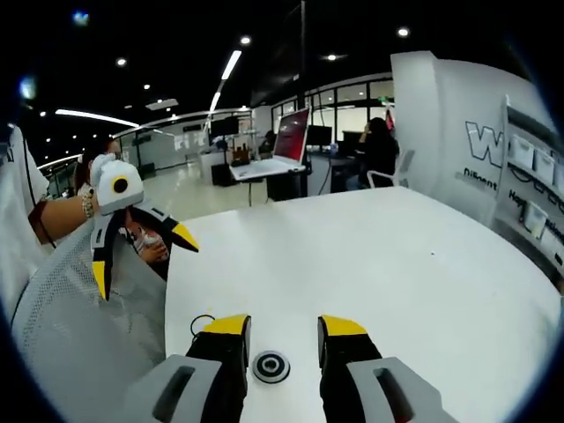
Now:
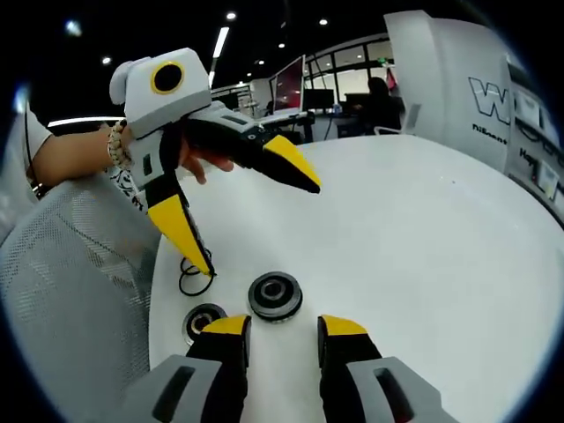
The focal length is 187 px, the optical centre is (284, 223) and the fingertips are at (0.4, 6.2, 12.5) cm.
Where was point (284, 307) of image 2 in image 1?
[278, 376]
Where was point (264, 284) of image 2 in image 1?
[264, 360]
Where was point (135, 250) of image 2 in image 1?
[144, 296]
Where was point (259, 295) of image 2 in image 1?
[261, 367]
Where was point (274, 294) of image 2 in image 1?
[271, 368]
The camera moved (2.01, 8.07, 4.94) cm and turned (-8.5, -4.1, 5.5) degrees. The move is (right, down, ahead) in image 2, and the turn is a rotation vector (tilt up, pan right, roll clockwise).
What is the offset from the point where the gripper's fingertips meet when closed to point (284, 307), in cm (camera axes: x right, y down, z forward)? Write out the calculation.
Match in image 1: (278, 376)
Lens distortion: too large to triangulate
Depth ≈ 12.5 cm
Right of the camera ≈ 0.0 cm
Down from the camera ≈ 6.1 cm
From the fingertips = (right, down, depth) - fingertips = (0.0, 6.1, 12.5) - (0.4, 6.2, 12.5) = (-0.4, -0.1, 0.0) cm
Is that point where the fingertips would close? yes
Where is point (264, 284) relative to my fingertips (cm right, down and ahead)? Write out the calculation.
Match in image 1: (264, 360)
Lens distortion: too large to triangulate
Depth ≈ 14.3 cm
Right of the camera ≈ -1.6 cm
Down from the camera ≈ 4.8 cm
From the fingertips = (right, down, depth) - fingertips = (-1.6, 4.8, 14.3) - (0.4, 6.2, 12.5) = (-2.0, -1.4, 1.8) cm
Is that point where the fingertips would close? no
